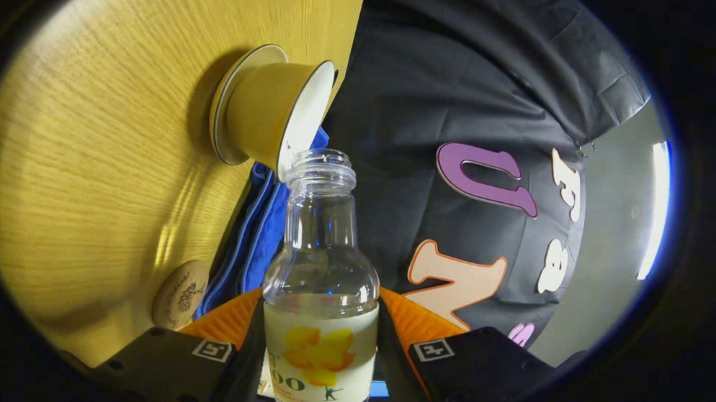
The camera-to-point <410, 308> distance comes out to 11 centimeters.
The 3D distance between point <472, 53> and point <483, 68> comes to 6 centimeters.
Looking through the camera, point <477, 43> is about 47 centimeters away.
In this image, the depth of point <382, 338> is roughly 9 centimeters.
